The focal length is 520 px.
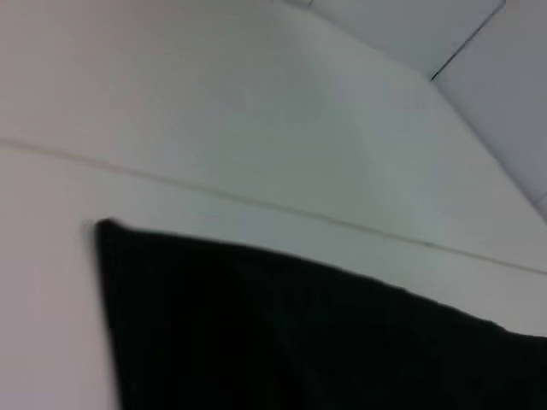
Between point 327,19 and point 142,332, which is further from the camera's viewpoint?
point 327,19

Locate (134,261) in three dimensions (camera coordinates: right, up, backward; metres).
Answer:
(-0.080, -0.032, -0.314)

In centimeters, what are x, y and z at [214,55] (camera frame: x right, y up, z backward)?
(-6.0, 17.3, -59.1)

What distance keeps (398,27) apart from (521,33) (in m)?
0.264

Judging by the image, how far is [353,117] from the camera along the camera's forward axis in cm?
72.2

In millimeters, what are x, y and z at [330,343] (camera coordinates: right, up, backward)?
(43, -93, -360)

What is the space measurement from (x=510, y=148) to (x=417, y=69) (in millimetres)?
270

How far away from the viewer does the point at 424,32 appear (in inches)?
45.09

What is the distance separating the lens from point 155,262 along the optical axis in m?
0.322

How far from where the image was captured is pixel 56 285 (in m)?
0.279

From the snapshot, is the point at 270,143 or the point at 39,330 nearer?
the point at 39,330

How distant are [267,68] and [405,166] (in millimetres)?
230

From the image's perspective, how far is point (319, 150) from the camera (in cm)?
58.6

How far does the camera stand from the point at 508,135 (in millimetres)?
1101

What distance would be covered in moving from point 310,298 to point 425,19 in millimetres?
926

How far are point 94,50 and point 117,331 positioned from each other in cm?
27.8

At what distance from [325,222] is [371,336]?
130 mm

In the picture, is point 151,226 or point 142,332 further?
point 151,226

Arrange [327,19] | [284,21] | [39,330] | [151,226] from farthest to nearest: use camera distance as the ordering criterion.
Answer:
[327,19], [284,21], [151,226], [39,330]

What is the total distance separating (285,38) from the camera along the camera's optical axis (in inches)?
30.74

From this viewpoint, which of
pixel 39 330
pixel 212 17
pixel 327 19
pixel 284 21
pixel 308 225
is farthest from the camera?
pixel 327 19

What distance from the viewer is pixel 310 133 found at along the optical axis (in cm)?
60.3

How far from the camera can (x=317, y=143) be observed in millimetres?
596
